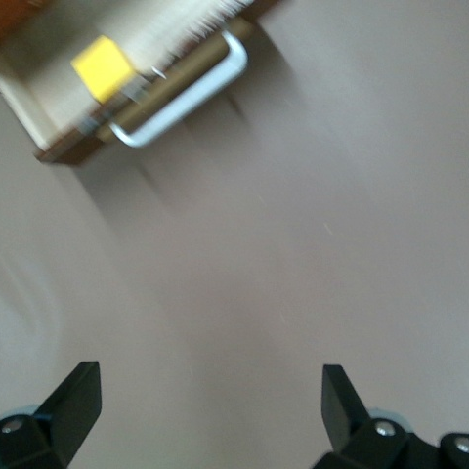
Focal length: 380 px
[INFO] the yellow block width (cm): 5.3
[INFO] the yellow block at (104, 67) to the white bar handle at (232, 65) straight line (cm): 13.7
[INFO] the yellow block depth value (cm): 40.2
